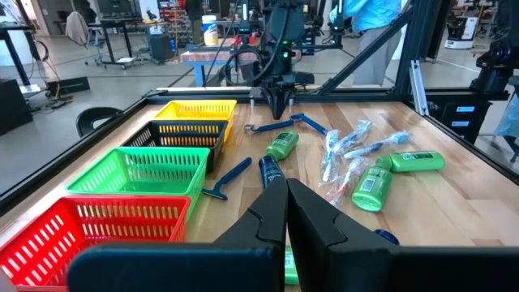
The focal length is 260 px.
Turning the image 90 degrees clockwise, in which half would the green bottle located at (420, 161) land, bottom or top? Bottom
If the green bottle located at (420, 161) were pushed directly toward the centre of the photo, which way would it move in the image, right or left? Left
